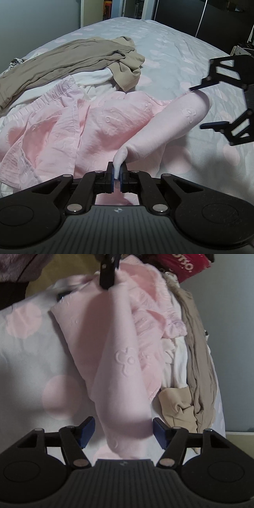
[request] Straight-line distance, the bed at pixel (166,51) to the brown garment at pixel (70,60) (millimeters)? Answer in a sentence.
[reply] I'd say 547 mm.
[request] What's the camera's distance to the brown garment at pixel (70,60) (millimeters)? Tell me briefly.
[reply] About 321 mm.
[request] Estimate depth: pixel (11,86). (Unit: millimeters) Tell me briefly.
[reply] 225 mm from the camera.
[request] Depth to pixel (173,44), please. (Unit: millimeters) Tell me briefly.
[reply] 800 mm.
[request] Can you tell how far pixel (238,175) is from the camera (millimeters)? Answer in a sentence.
[reply] It's about 286 mm away.
